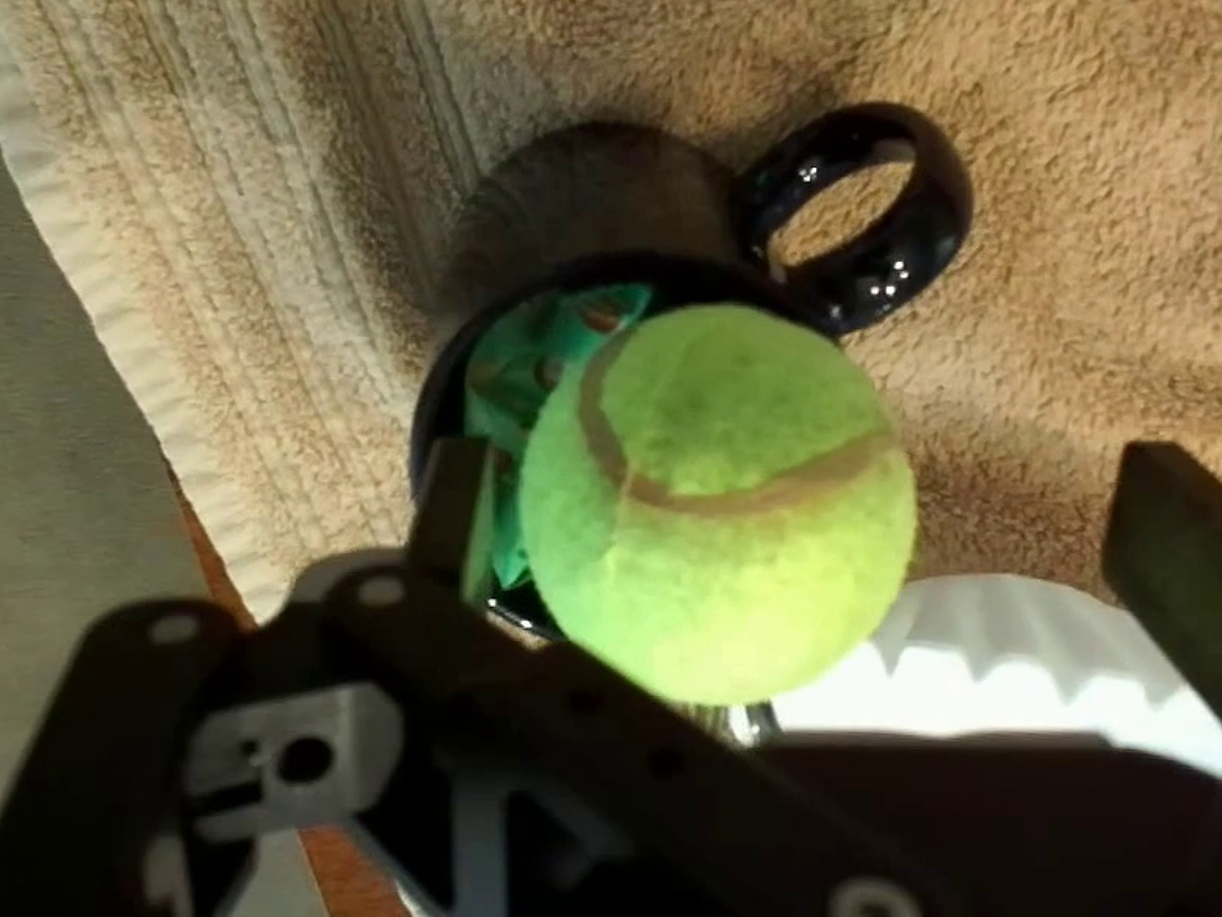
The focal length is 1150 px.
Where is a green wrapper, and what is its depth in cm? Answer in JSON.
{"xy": [509, 392], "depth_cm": 21.3}
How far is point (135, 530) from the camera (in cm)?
122.6
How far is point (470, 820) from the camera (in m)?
0.097
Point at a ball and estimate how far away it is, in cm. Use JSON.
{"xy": [723, 571], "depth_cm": 15.8}
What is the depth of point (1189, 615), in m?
0.138
